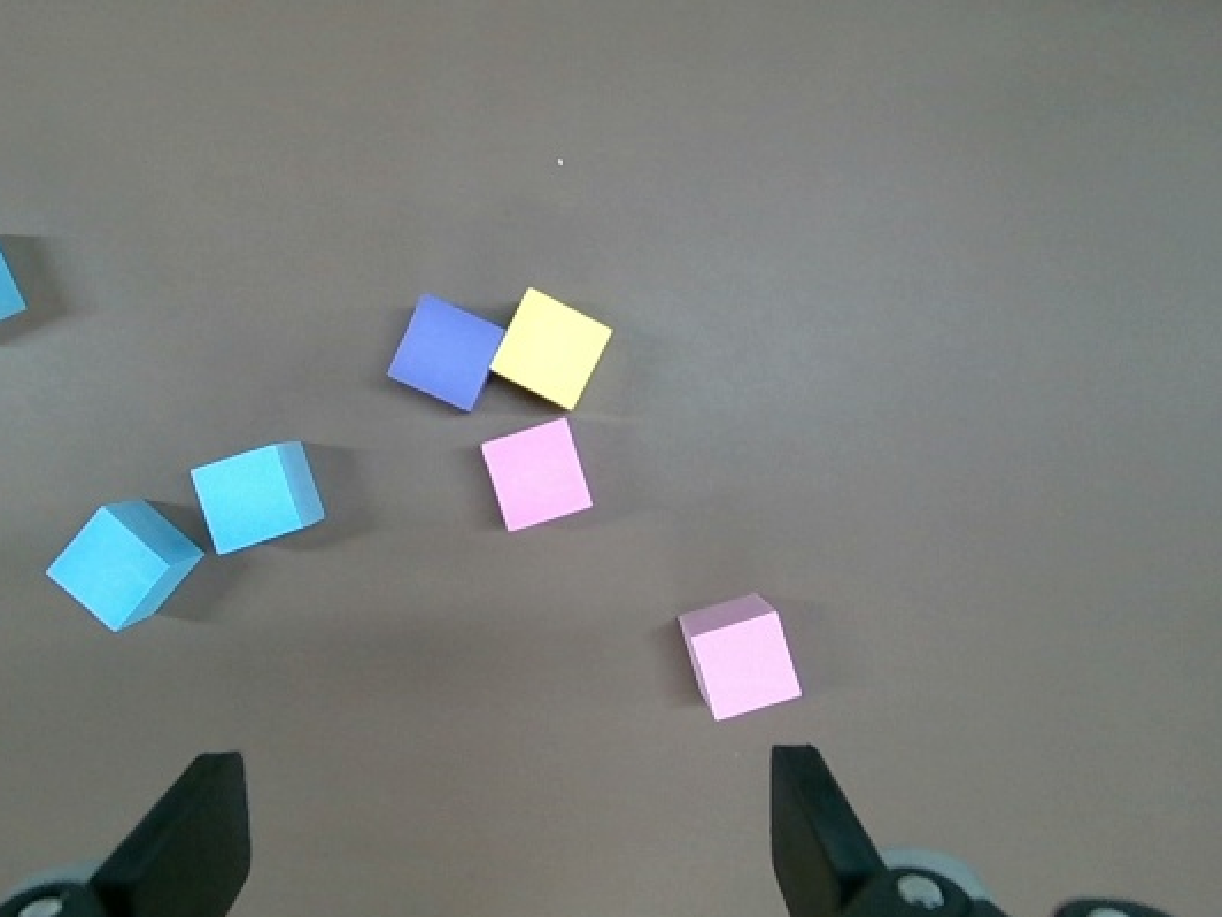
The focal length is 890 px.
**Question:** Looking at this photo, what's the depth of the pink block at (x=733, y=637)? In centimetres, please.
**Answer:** 58.8

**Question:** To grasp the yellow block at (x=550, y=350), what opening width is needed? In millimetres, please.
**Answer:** 60

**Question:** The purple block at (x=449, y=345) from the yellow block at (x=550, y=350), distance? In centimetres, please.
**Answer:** 6.6

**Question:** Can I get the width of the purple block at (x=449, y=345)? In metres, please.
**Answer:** 0.059

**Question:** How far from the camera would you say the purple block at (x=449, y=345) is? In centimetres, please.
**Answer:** 58.3

